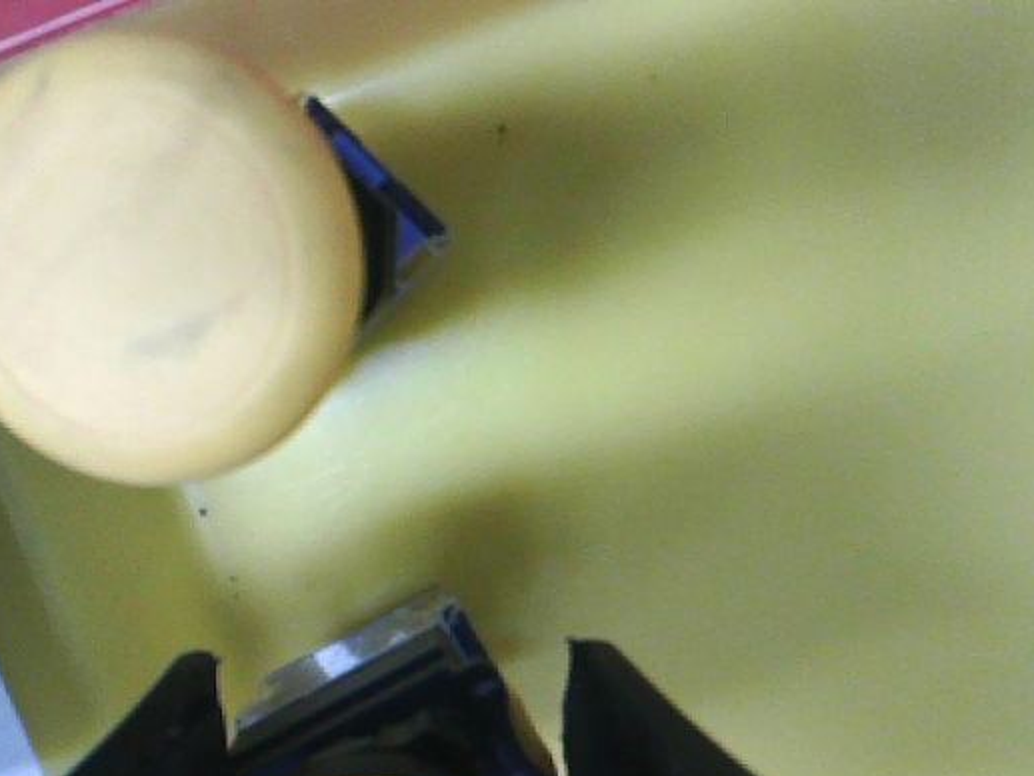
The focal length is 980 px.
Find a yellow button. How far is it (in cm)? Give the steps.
Position in the image: (145, 261)
Opposite edges: (28, 440), (257, 74)
Size in pixels = √((257 - 28)² + (440 - 74)²) = 432 px
Actual size ≈ 3.7 cm
Depth = focal length × actual size / size in pixels = 980 × 3.7 / 432 = 8.4 cm
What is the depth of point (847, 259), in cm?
14.9
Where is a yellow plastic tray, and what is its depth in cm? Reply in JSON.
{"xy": [701, 411], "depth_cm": 15.6}
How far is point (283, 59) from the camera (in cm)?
14.2
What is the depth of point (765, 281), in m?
0.151
